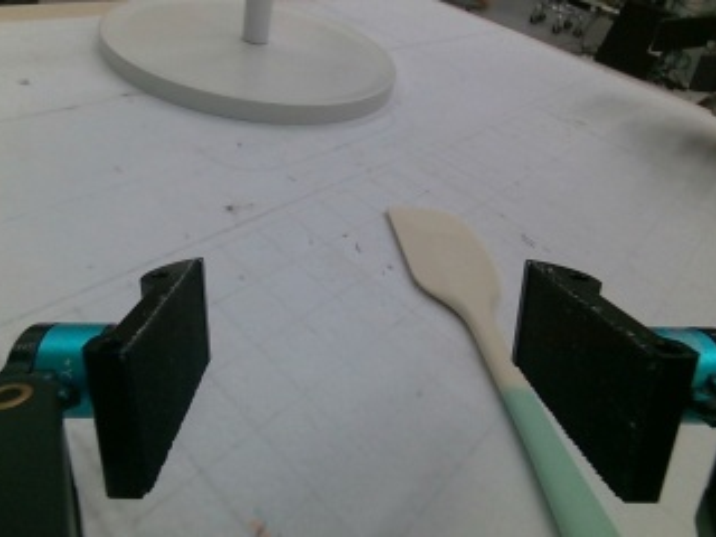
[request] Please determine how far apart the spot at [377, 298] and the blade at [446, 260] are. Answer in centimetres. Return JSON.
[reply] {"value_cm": 4.6}
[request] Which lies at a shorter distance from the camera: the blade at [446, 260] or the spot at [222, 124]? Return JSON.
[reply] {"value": "blade at [446, 260]"}
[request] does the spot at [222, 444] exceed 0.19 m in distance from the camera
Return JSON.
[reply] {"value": false}
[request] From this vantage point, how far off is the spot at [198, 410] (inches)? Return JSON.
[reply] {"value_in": 5.6}
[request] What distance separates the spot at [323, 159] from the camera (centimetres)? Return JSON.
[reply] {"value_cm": 26.7}
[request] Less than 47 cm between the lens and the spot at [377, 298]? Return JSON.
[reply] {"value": true}
